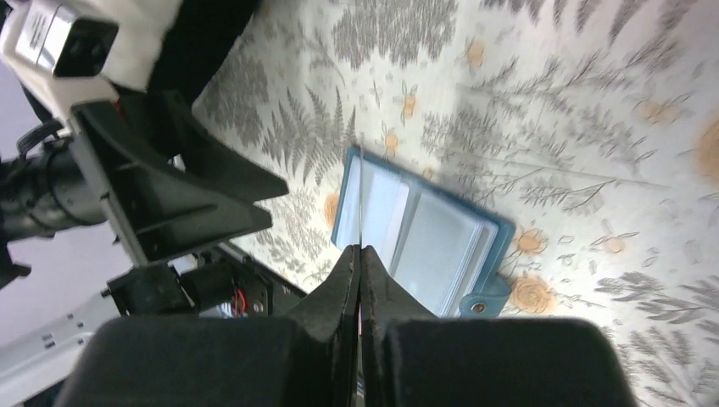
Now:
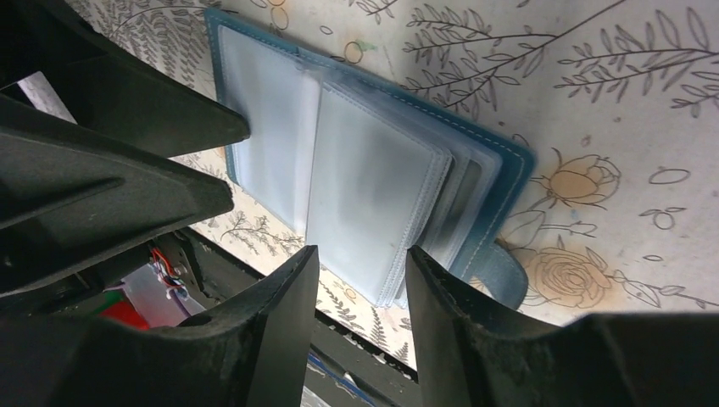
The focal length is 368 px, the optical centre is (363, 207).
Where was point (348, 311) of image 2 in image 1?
hidden
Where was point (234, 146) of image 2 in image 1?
[342, 219]
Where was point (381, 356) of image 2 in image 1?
hidden
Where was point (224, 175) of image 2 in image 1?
[324, 234]
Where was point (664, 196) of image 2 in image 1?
[565, 249]
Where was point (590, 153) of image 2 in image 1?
[534, 228]
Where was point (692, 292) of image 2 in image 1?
[583, 298]
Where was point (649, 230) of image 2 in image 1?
[562, 265]
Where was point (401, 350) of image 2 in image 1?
hidden
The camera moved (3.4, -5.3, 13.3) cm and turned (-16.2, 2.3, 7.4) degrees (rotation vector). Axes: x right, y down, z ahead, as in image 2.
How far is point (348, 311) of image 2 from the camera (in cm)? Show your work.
Same point in image 1: hidden, so can't triangulate
Depth by eye ≈ 23.7 cm
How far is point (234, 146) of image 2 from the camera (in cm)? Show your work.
Same point in image 1: (342, 219)
Lens distortion: small
Without the rotation = (342, 219) rotated by (16.2, -2.3, -7.4) degrees = (321, 117)
Disparity in x = 321 − 234 = 87 px
Pixels from centre = 321 − 363 = -42 px
Depth = (focal length × move right − pixels from centre × move ahead) / disparity = (368 × 3.4 − (-42) × 13.3) / 87 = (1251.2 − (-558.6)) / 87 = 1809.8 / 87 = 20.8 cm
